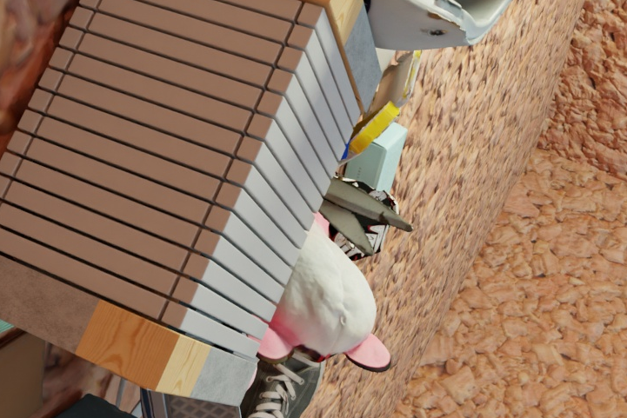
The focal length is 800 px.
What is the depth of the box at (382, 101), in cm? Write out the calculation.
Edges: (408, 51), (346, 163)
Physical size ≈ 14.0 cm
Apparent size = √((408 − 346)² + (163 − 51)²) = 128 px
Depth = focal length × physical size ÷ apparent size = 800 × 14.0 ÷ 128 = 87.5 cm
